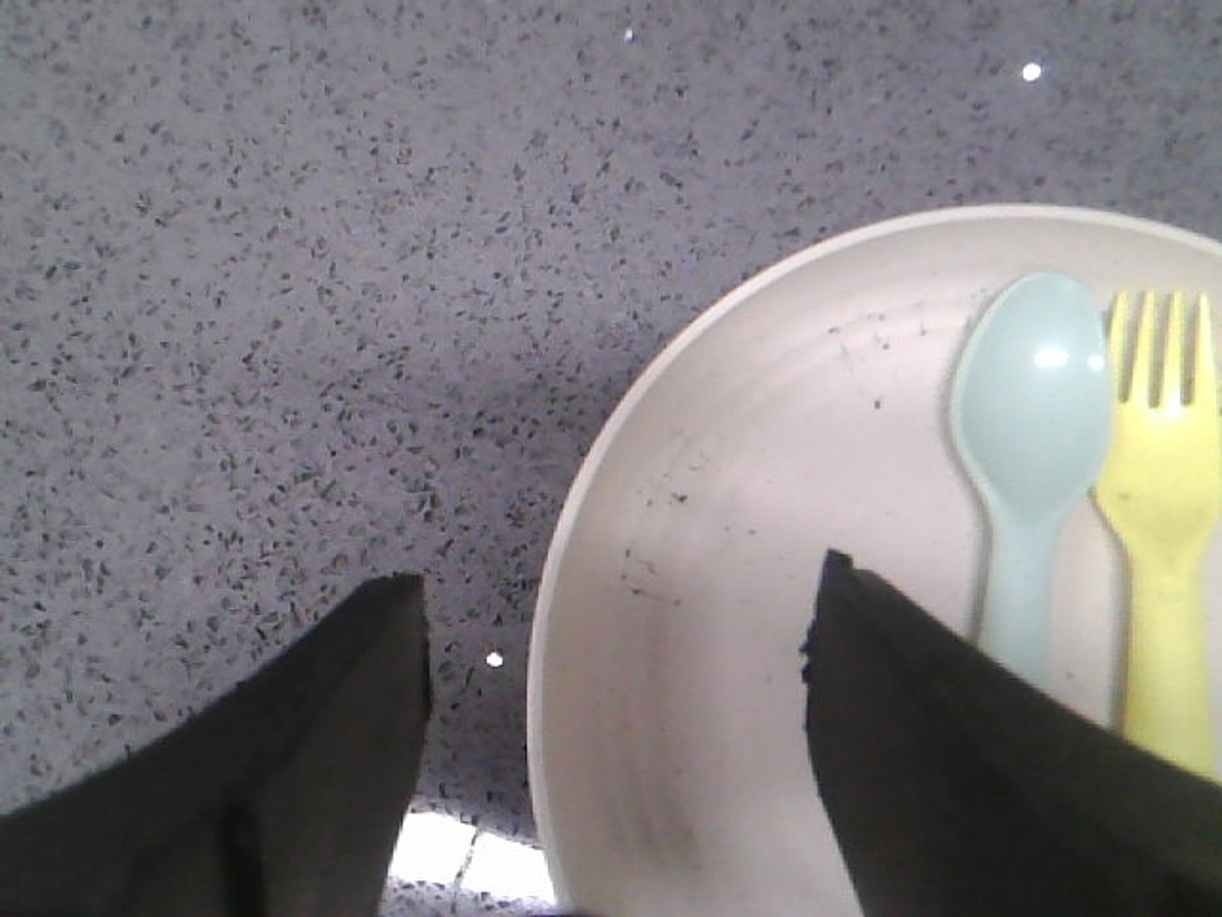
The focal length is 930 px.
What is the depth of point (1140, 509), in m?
0.203
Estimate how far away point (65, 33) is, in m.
0.244
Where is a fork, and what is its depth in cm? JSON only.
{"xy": [1159, 482], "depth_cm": 20.4}
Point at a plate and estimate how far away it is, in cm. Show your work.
Location: (783, 438)
Endpoints: (614, 413), (969, 618)
Size in pixels = sqrt((969 - 614)**2 + (618 - 413)**2) = 410 px
True size ~ 9.0 cm
Distance = focal length * true size / size in pixels = 930 * 9.0 / 410 = 20.4 cm
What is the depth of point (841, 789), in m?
0.106
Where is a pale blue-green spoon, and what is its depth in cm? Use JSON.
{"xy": [1033, 381], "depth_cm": 20.3}
